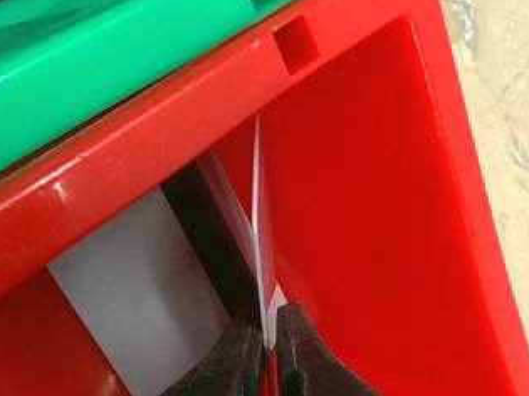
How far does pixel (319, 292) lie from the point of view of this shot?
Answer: 0.178 metres
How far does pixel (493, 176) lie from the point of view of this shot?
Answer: 0.271 metres
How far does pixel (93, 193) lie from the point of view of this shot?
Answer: 0.079 metres
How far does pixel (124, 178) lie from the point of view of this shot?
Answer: 0.081 metres
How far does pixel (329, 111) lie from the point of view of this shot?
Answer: 0.137 metres
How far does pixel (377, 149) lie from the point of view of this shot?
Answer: 0.134 metres
